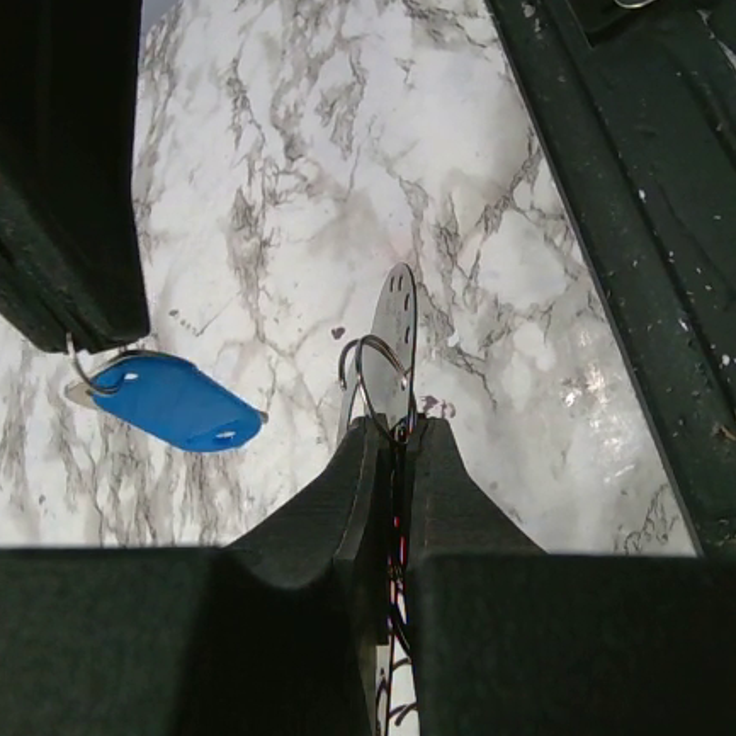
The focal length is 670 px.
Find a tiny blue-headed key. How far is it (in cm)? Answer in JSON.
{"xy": [152, 390], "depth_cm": 13.5}
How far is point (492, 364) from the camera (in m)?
0.31
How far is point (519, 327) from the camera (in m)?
0.31
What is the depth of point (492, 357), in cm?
31.1
